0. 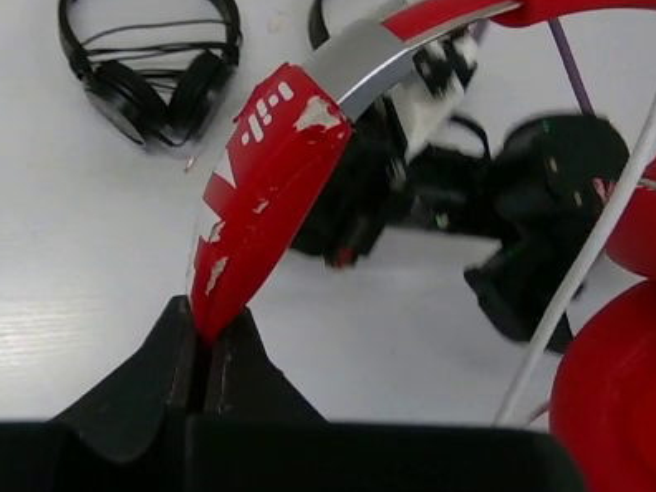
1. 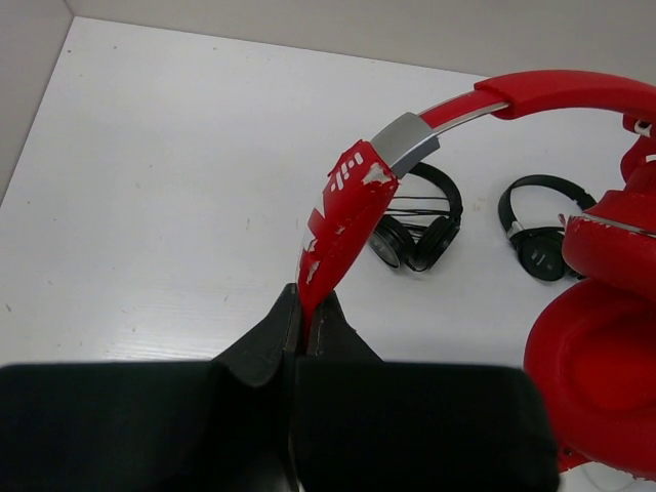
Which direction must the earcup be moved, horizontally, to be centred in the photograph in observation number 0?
Right
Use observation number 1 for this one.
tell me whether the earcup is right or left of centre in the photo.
Right
